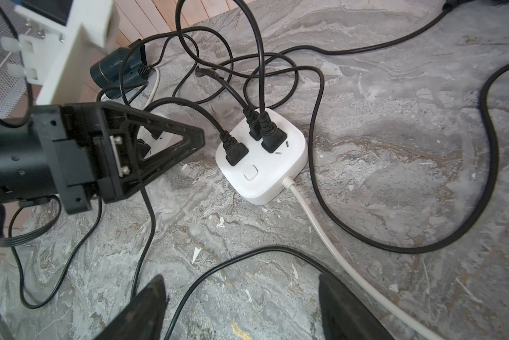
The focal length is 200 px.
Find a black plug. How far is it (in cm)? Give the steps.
Location: (236, 150)
Endpoints: (219, 136), (241, 159)
Span in pixels = sqrt((241 - 219)**2 + (159 - 136)**2) = 32 px
Actual span ~ 3.8 cm
Depth = focal length * actual span / span in pixels = 200 * 3.8 / 32 = 23.8 cm
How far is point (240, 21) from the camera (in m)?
0.42
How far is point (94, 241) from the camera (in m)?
0.36
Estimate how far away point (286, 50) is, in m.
0.32
